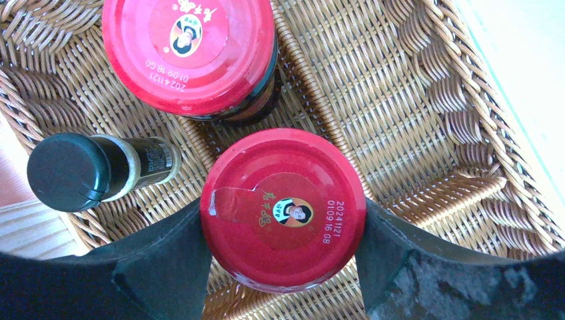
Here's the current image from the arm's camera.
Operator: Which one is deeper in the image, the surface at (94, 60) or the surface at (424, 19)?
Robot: The surface at (94, 60)
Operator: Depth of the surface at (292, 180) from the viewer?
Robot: 10.6 centimetres
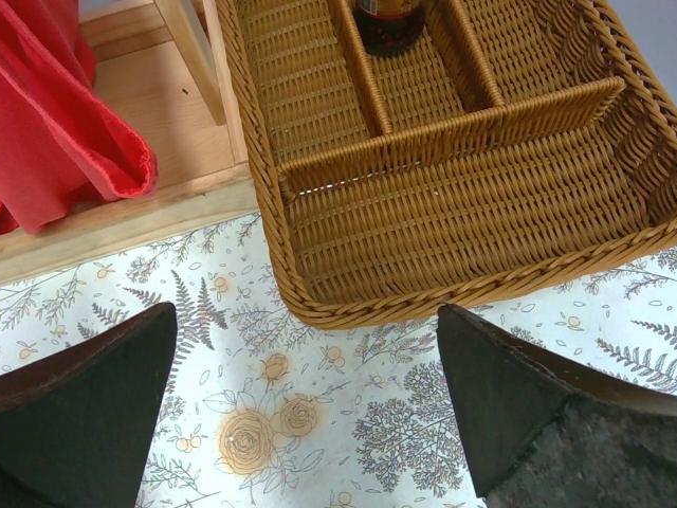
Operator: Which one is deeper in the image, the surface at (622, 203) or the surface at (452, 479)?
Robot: The surface at (622, 203)
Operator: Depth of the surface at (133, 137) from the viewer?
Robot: 24.2 centimetres
